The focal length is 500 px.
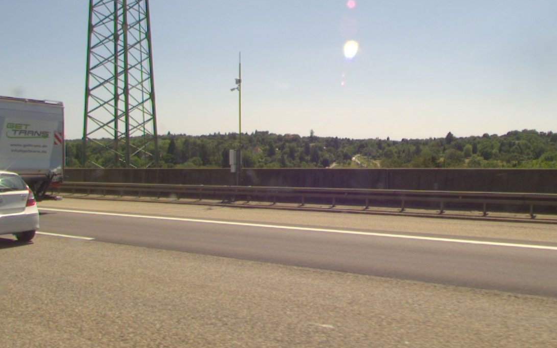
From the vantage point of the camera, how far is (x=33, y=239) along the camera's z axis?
10.9 m

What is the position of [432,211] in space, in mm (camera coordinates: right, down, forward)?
(4995, 1157, 15821)

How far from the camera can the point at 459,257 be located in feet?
27.6

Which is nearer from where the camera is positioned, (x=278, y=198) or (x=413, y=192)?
(x=413, y=192)

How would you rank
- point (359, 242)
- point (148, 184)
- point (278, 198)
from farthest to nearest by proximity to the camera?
point (148, 184) > point (278, 198) > point (359, 242)

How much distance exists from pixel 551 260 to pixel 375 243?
3.38 metres

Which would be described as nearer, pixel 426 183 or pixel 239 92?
pixel 426 183

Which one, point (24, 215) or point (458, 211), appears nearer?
point (24, 215)

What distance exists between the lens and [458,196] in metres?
14.8

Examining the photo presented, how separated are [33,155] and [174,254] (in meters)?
10.4

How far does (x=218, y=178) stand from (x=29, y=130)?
25.5 feet

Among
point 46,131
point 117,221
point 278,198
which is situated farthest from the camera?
point 278,198

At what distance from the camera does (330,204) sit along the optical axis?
61.0 feet

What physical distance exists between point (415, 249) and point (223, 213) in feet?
30.5

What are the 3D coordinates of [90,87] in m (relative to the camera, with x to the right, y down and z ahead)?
(-22.93, -10.32, 64.35)

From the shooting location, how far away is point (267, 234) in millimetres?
11574

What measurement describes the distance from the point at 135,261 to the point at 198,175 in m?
14.9

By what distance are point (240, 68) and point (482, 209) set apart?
11.1 meters

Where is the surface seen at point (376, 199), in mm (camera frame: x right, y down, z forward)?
(3264, 809, 16493)

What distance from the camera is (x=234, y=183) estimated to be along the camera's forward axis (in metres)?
22.0

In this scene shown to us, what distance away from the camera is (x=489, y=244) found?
10185 mm

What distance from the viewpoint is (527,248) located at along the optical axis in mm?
9209

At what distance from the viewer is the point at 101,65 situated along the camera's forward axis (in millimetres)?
63864
